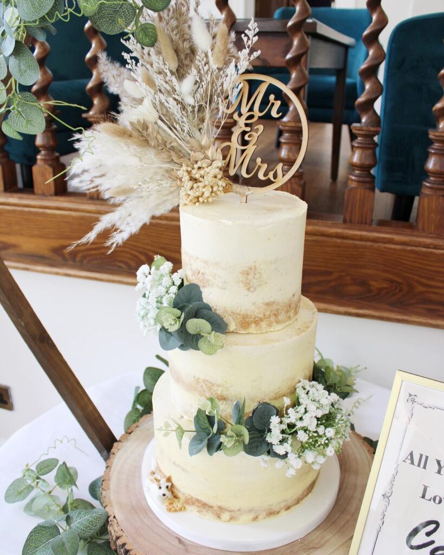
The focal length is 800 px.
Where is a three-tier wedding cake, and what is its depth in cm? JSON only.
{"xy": [249, 355], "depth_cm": 96.8}
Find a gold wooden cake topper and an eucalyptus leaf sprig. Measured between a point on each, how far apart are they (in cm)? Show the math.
Gold wooden cake topper: at (252, 132), depth ≈ 98.0 cm
Eucalyptus leaf sprig: at (272, 430), depth ≈ 97.4 cm
Gap in the image plane ≈ 36.6 cm
Depth gap = 98.0 − 97.4 = 0.6 cm
Total distance = √(gap in the image plane² + depth gap²) = √(36.6² + 0.6²) = 36.6 cm
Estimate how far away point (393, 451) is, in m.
0.95
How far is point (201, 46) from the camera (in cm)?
92.1
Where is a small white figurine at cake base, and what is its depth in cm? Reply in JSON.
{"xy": [166, 491], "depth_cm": 107.2}
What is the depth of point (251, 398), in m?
1.00
